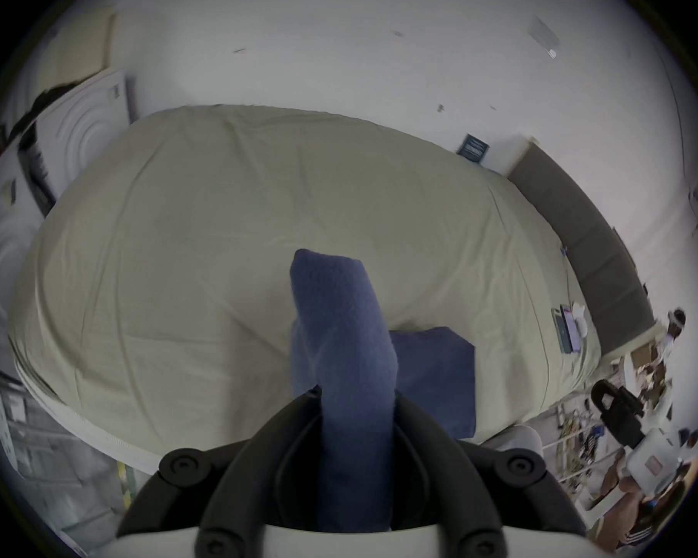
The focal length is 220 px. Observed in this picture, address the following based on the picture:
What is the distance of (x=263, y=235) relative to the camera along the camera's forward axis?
0.340m

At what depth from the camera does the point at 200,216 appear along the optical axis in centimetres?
33.1

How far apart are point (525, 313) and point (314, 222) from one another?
51.6 cm

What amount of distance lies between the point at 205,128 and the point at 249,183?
44.9 cm

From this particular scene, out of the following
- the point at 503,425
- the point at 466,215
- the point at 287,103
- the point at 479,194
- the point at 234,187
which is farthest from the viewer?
the point at 287,103

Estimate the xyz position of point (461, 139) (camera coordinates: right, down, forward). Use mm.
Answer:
(613, -775, 939)

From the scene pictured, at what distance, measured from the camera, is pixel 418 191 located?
0.533m

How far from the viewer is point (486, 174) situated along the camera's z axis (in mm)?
820

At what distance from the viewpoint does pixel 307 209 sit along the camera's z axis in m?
0.393

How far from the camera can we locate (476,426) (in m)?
0.252

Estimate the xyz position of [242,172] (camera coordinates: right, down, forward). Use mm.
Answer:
(-239, -242, 418)

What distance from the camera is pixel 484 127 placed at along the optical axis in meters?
0.865

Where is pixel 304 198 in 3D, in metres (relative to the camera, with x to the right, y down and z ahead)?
(-0.087, -0.160, 0.408)

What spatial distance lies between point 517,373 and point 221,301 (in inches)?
20.89

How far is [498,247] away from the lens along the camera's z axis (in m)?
0.502

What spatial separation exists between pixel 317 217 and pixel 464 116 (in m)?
1.098

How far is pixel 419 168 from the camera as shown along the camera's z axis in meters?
0.622

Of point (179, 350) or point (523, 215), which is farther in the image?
point (523, 215)

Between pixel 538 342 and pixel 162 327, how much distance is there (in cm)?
71.6

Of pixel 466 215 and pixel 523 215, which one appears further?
pixel 523 215

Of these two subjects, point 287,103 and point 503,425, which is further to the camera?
point 287,103

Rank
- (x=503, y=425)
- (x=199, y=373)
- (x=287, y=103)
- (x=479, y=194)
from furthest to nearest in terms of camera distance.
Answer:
1. (x=287, y=103)
2. (x=479, y=194)
3. (x=503, y=425)
4. (x=199, y=373)

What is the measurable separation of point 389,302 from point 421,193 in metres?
0.352
